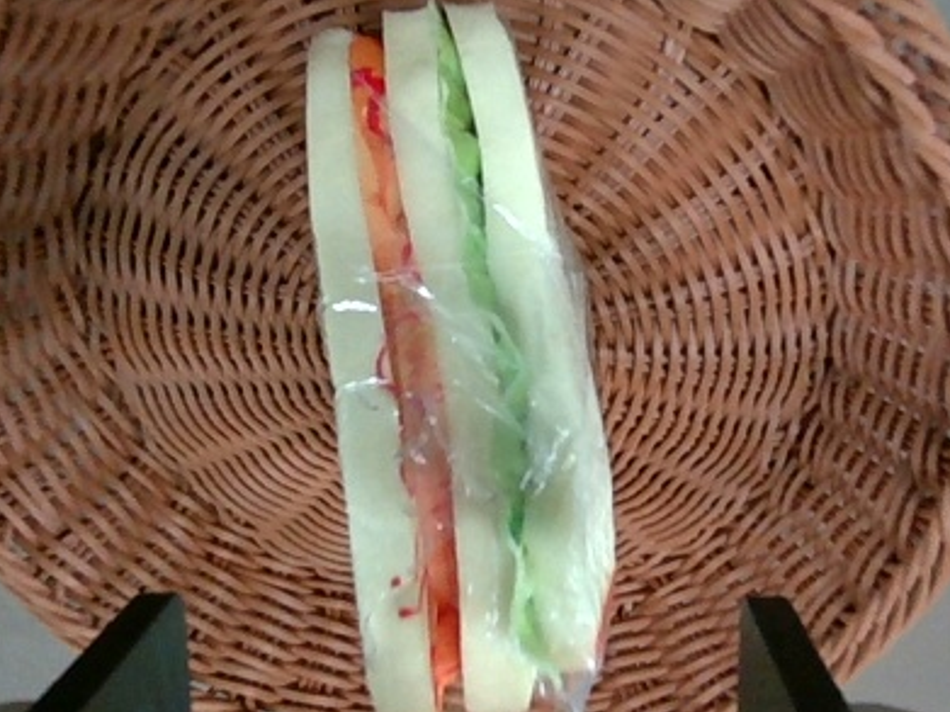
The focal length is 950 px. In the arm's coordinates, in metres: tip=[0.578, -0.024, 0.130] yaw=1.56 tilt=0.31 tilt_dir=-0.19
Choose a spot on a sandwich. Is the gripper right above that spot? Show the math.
Sandwich: pixel (457, 467)
Going straight down, the gripper lands at: (481, 544)
Gap right in the picture ≈ -0.005 m
Gap up in the picture ≈ 0.011 m
Picture right, in the arm's axes = (cos(yaw), sin(yaw)) = (cos(1.56), sin(1.56)) = (0.011, 1.000)
Picture up, in the arm's axes = (-sin(yaw), cos(yaw)) = (-1.000, 0.011)
Move = gap right * picture right + gap up * picture up = -0.005 * (0.011, 1.000) + 0.011 * (-1.000, 0.011) = (-0.011, -0.005) m
Target = tip + move = (0.578, -0.024) + (-0.011, -0.005) = (0.567, -0.029) m
Distance to move = sqrt((-0.011)^2 + (-0.005)^2) = 0.012 m
Lined up (within 0.02 m)? 0.012 < 0.02, so yes
